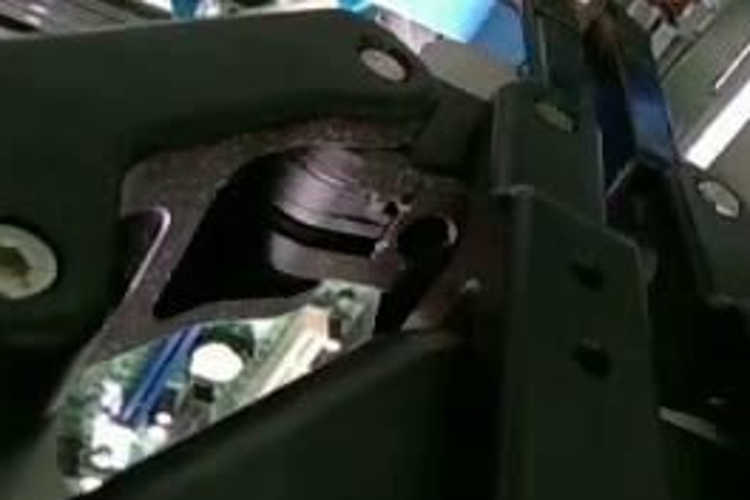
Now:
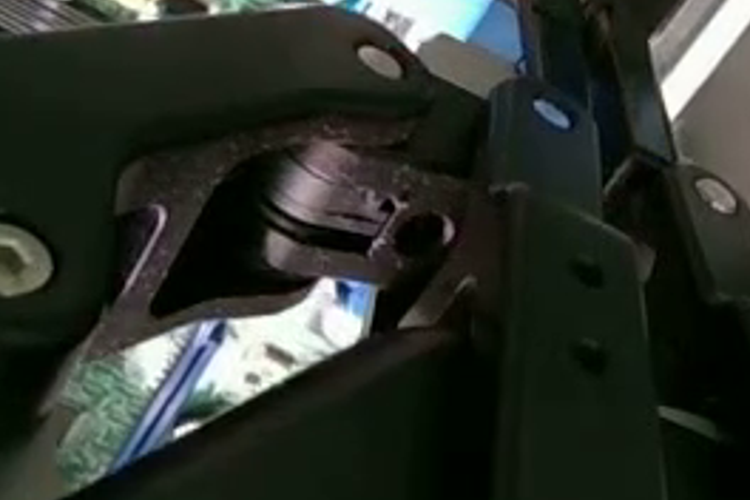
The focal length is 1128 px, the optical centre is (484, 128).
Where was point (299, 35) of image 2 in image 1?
on the gripper
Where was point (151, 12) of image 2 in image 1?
out of view
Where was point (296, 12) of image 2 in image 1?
on the gripper
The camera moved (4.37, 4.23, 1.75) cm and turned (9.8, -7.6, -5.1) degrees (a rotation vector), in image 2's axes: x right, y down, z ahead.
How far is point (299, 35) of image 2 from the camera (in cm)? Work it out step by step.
Match in image 1: it moves with the camera, so can't triangulate
Estimated depth ≈ 11.0 cm
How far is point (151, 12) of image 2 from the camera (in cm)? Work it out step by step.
Match in image 1: out of view, so can't triangulate
Estimated depth ≈ 31.4 cm
